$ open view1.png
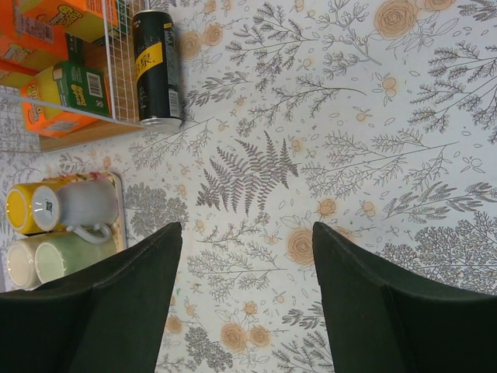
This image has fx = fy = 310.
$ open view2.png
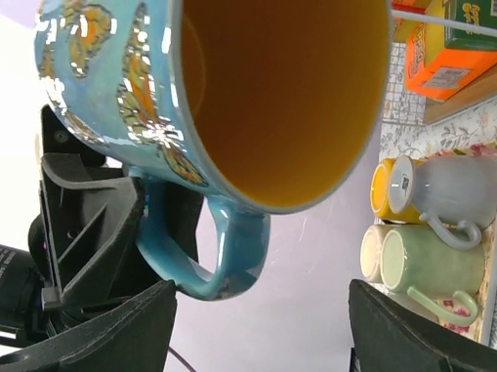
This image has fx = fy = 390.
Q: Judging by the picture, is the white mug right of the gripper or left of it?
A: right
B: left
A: A: right
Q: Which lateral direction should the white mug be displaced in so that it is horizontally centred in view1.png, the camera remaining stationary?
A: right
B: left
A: A: right
